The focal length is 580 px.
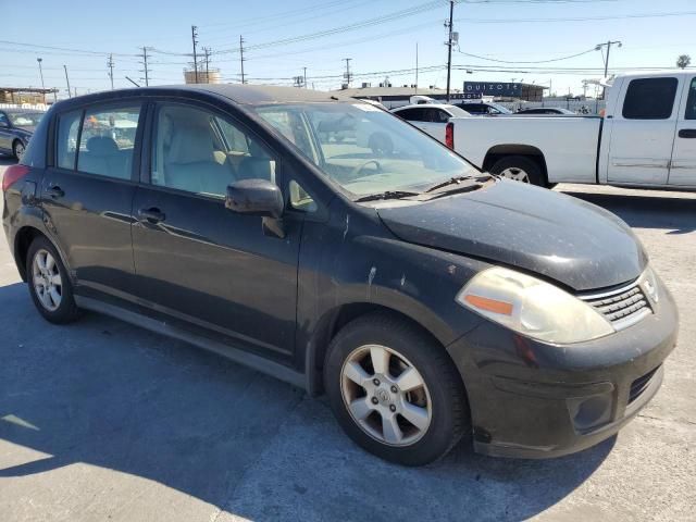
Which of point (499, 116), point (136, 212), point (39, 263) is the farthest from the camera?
point (499, 116)

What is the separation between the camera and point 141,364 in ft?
12.6

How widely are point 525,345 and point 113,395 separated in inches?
96.3

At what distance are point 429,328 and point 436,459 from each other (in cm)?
63

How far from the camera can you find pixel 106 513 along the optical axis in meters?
2.46

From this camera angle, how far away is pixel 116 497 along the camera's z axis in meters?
2.55

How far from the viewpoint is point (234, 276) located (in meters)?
3.10

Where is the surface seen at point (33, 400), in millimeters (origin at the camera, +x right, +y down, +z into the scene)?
(-1844, 818, 3387)

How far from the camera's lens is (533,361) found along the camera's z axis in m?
2.22

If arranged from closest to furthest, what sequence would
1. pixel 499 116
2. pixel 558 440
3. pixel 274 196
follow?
pixel 558 440 → pixel 274 196 → pixel 499 116

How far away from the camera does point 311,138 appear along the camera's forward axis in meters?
3.22

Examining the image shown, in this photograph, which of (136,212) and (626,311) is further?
(136,212)

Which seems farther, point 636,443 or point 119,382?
point 119,382

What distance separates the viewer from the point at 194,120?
3416 mm

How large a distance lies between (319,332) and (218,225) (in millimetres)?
841

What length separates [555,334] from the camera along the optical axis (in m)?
2.25

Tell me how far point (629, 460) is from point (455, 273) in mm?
1300

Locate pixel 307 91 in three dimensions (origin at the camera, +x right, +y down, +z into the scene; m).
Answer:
(-0.28, -1.14, 3.90)

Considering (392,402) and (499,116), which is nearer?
(392,402)

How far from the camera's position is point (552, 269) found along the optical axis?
7.89 ft

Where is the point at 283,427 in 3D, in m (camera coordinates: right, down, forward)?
(-0.34, 0.88, 3.06)

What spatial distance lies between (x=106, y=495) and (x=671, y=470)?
101 inches

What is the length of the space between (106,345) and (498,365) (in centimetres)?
298
